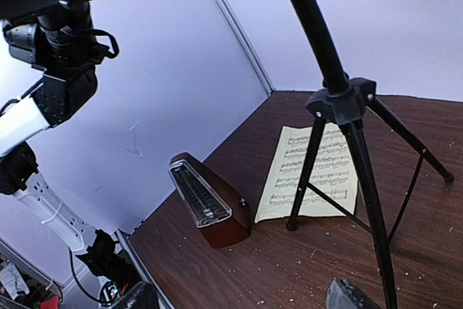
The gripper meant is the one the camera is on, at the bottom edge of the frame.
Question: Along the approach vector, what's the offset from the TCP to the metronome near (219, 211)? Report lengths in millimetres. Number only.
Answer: 363

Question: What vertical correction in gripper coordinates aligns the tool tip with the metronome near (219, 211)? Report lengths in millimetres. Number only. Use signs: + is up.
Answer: -226

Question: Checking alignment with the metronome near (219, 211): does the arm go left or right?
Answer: left

